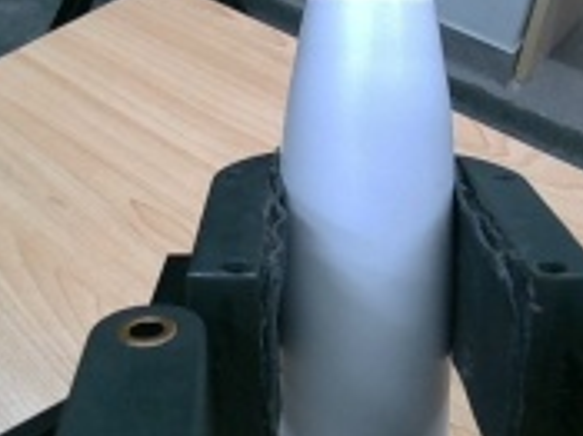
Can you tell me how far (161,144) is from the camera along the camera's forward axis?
1.330ft

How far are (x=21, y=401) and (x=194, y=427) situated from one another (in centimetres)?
26.3

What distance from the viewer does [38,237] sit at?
13.93 inches

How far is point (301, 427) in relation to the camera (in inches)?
3.93

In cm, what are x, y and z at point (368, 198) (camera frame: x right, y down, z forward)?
(1.0, -0.3, 9.1)

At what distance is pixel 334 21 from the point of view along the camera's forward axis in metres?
0.090

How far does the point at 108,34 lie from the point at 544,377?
0.451 metres

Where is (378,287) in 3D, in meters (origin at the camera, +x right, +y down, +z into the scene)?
(0.011, 0.009, 0.093)

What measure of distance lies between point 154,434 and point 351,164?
0.144 ft

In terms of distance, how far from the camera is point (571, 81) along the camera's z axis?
1.473m

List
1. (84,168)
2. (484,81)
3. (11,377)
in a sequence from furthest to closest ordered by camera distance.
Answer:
1. (484,81)
2. (84,168)
3. (11,377)

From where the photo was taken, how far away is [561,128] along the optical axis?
138.1 centimetres

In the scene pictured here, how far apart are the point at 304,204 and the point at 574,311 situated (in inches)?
1.40

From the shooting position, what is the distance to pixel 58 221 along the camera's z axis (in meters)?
0.362

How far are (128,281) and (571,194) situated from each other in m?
0.238

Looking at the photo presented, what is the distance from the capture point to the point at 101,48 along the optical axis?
468mm

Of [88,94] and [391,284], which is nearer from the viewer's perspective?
[391,284]

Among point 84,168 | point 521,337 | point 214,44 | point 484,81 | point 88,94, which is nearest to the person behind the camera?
point 521,337

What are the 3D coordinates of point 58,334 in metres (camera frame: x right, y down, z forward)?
(-0.101, 0.050, 0.317)

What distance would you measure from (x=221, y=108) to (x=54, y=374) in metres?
0.190

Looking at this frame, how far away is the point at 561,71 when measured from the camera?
1.496m

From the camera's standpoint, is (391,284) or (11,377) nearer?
(391,284)

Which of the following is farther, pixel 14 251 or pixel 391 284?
pixel 14 251
